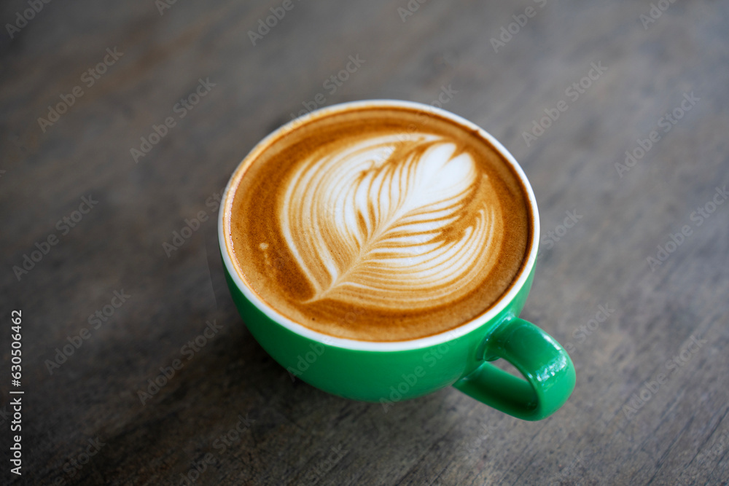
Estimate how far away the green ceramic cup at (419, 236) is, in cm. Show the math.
Edges: (219, 254), (536, 254)
True size ≈ 9.7 cm
Size in the image = 536 - 219 = 317 px
Focal length ≈ 1230 px
Depth = focal length * true size / size in the image = 1230 * 9.7 / 317 = 37.6 cm
